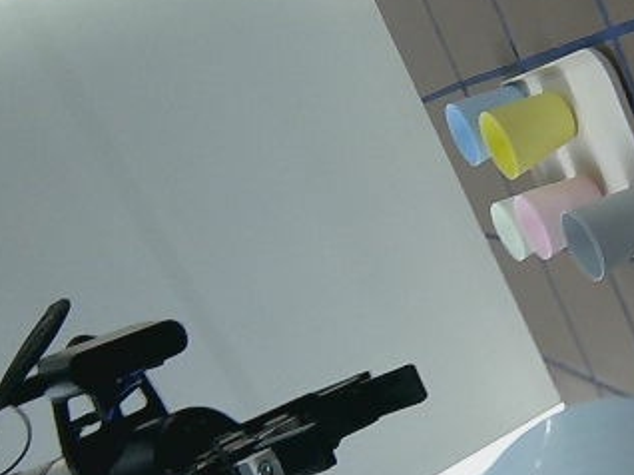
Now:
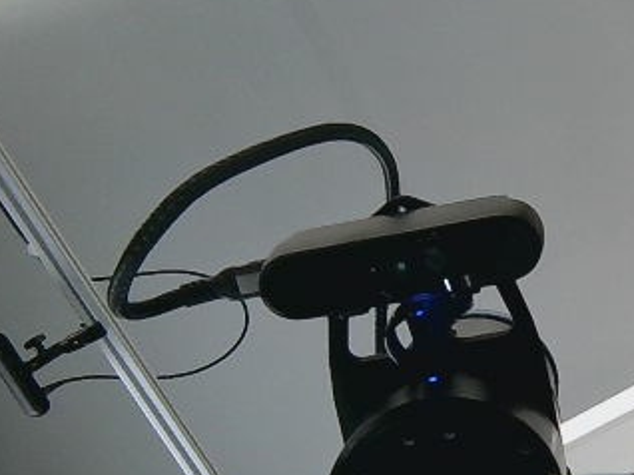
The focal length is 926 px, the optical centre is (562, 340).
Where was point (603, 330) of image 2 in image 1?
[397, 429]
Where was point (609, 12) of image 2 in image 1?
[393, 139]
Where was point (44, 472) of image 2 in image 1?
out of view
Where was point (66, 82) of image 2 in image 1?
out of view
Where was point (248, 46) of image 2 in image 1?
[34, 166]
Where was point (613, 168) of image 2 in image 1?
[401, 278]
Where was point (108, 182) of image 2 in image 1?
out of view
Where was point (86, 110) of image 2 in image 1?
out of view
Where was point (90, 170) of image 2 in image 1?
out of view
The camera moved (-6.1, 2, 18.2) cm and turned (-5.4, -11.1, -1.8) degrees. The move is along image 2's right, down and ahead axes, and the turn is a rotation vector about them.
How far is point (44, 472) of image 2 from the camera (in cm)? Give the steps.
Match in image 1: out of view, so can't triangulate
Depth by eye ≈ 218.5 cm
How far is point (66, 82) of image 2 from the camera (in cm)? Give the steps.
Match in image 1: out of view, so can't triangulate
Depth by eye ≈ 201.0 cm
